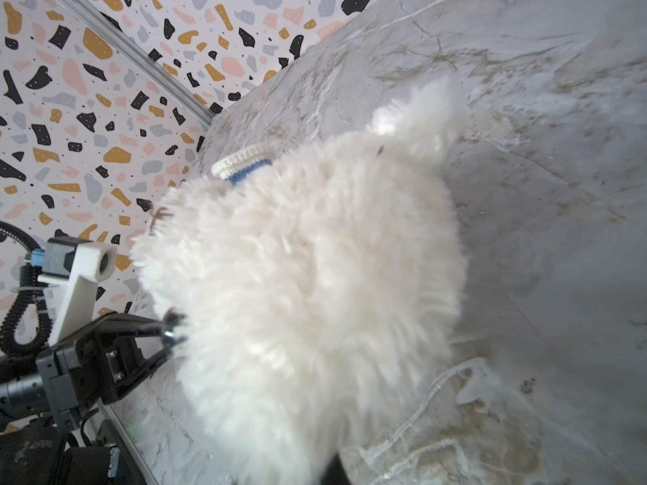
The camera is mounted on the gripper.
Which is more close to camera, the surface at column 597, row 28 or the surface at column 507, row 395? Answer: The surface at column 507, row 395.
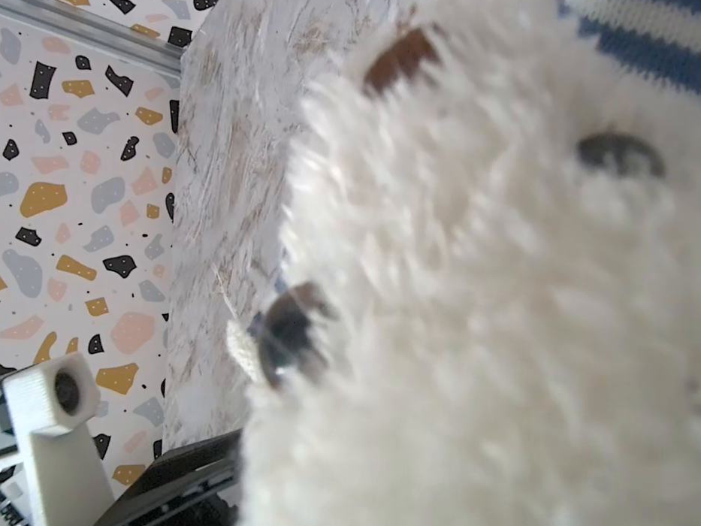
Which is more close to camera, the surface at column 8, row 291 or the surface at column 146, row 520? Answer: The surface at column 146, row 520.
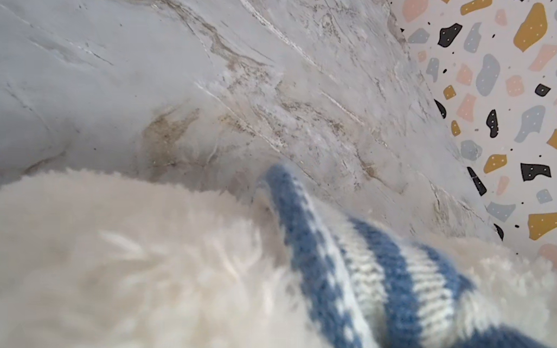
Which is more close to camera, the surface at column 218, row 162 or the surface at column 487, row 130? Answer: The surface at column 218, row 162.
